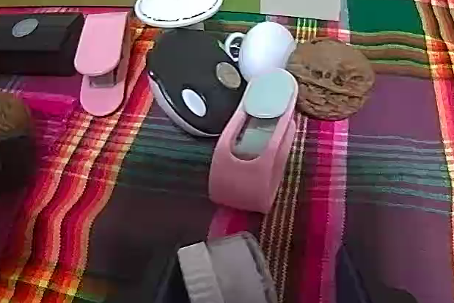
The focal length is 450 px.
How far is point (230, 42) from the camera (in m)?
0.181
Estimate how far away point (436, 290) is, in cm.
11.9
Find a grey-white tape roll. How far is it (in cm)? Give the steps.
Location: (228, 289)
Opposite edges: (189, 302), (271, 277)
Apparent span = sqrt((271 - 189)^2 + (302 - 277)^2) = 86 px
Actual span ≈ 2.0 cm
Depth = focal length * actual span / apparent span = 450 * 2.0 / 86 = 10.5 cm
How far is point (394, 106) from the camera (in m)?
0.170
